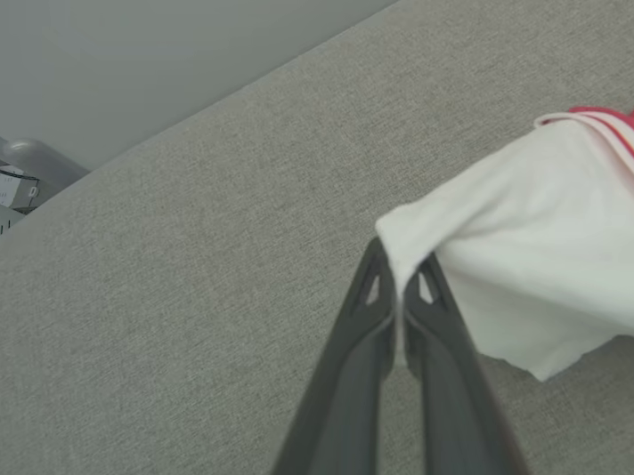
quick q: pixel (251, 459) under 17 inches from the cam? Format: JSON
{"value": true}

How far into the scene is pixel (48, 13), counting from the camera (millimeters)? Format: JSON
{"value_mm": 421}

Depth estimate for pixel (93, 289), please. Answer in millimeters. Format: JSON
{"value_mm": 272}

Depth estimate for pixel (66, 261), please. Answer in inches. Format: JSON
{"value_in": 11.4}

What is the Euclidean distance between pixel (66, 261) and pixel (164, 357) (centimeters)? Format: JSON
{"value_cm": 10.3}

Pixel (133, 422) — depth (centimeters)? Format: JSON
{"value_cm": 23.1}

